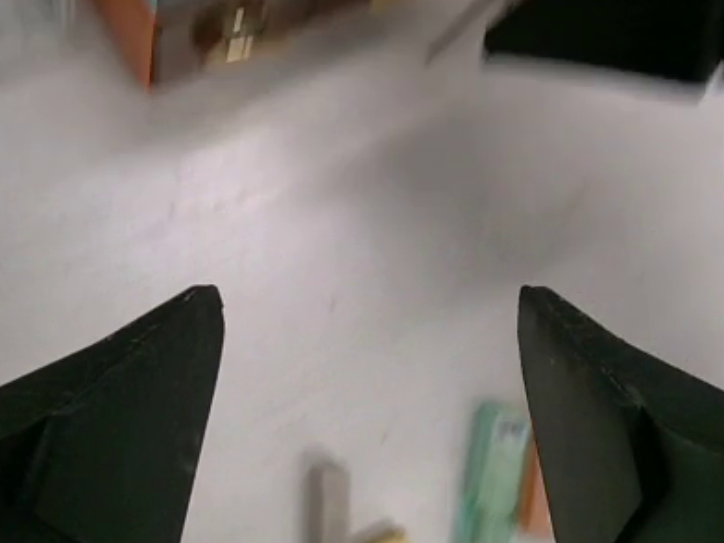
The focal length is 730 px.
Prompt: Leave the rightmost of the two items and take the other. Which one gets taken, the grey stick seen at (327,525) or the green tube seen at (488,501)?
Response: the grey stick

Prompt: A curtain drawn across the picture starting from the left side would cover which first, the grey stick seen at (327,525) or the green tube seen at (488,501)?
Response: the grey stick

